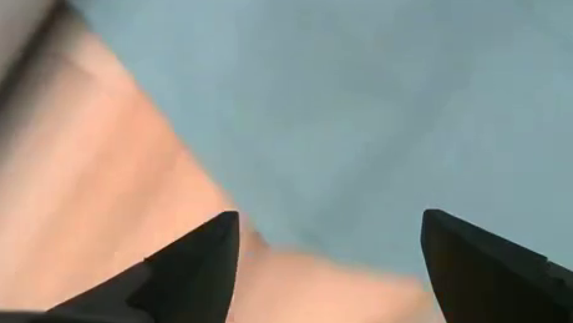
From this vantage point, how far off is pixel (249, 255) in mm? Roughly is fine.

roughly 271 mm

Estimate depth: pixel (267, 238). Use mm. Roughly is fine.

roughly 271 mm

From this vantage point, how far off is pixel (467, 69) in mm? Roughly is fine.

roughly 263 mm

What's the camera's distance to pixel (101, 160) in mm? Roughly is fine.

roughly 274 mm

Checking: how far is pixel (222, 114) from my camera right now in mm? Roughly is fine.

roughly 270 mm

